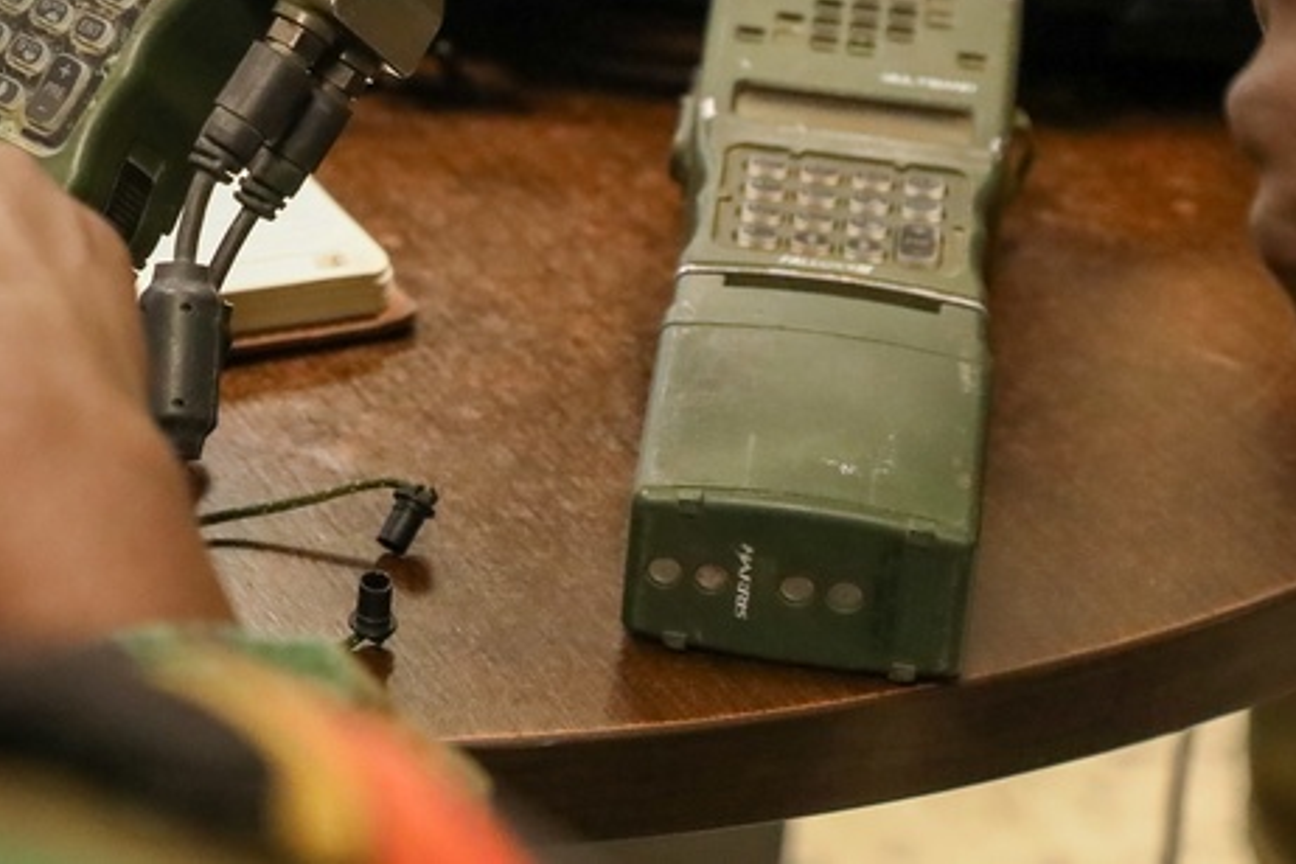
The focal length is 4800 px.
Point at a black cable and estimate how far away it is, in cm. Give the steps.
Pixel: (394, 523)
Edges: (197, 517), (439, 506)
Span in pixels = sqrt((439 - 197)**2 + (517 - 506)**2) = 242 px
True span ~ 5.3 cm
Distance = focal length * true span / span in pixels = 4800 * 5.3 / 242 = 105.1 cm
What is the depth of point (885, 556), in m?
1.015
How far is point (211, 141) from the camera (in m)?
1.054
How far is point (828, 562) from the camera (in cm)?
101.9
